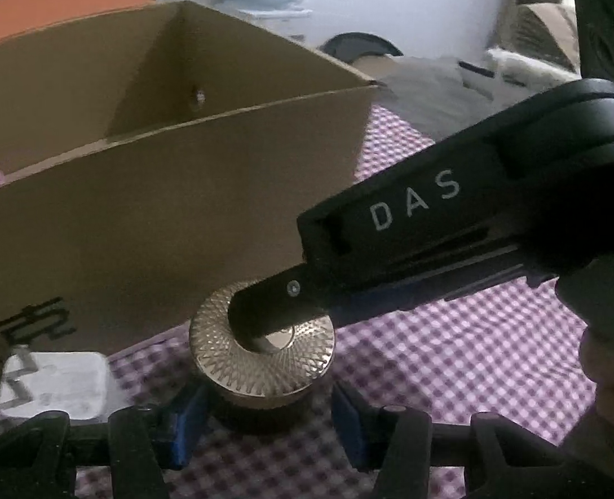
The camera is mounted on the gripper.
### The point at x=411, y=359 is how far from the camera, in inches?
About 8.3 in

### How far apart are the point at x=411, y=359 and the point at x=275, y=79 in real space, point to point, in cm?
About 17.5 cm

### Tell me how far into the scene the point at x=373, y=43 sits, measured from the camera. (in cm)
About 175.6 cm

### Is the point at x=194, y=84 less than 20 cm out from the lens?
No

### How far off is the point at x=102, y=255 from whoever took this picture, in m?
About 0.146 m

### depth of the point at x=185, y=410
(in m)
About 0.108 m

